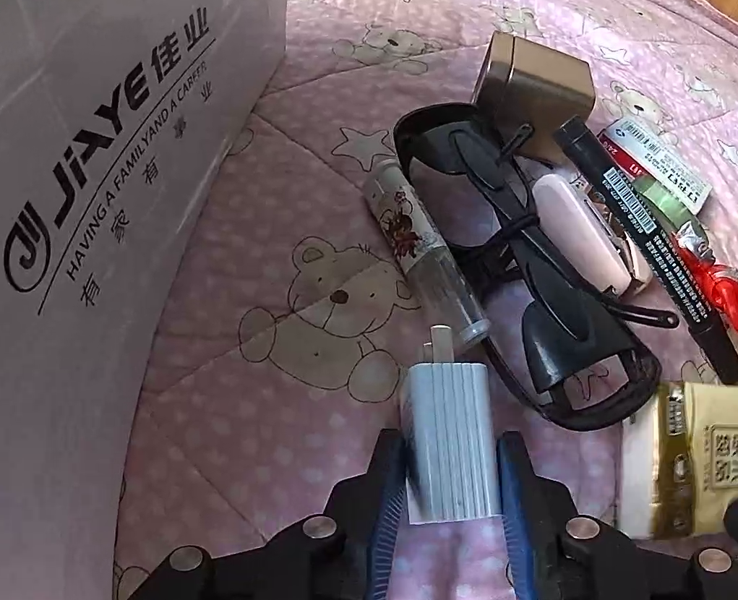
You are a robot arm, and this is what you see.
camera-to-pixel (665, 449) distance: 11.0 centimeters.
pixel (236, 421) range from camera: 13.4 centimeters.
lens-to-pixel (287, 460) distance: 12.9 centimeters.
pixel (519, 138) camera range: 16.6 centimeters.
